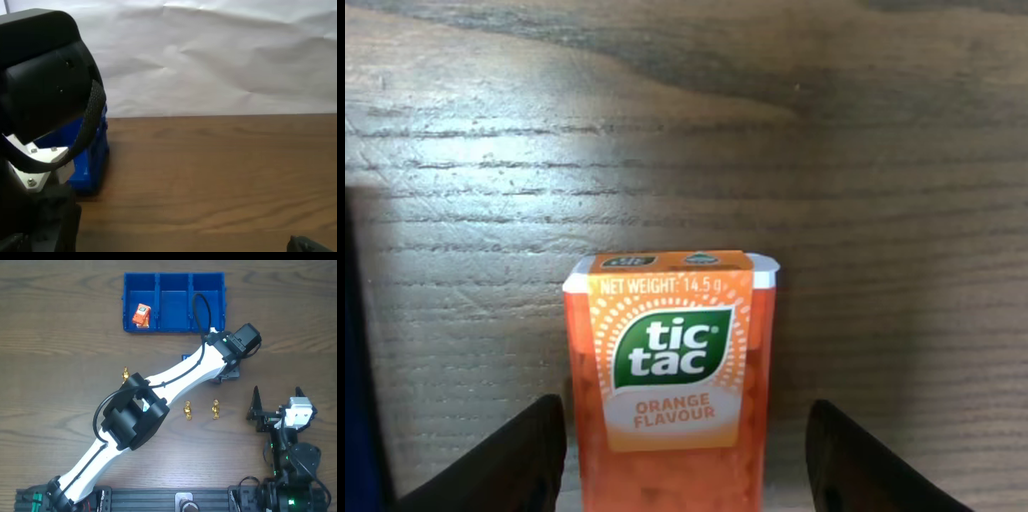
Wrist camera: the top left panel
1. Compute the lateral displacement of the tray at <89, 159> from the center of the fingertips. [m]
left: 0.100 m
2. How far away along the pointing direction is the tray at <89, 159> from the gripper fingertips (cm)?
about 24.1 cm
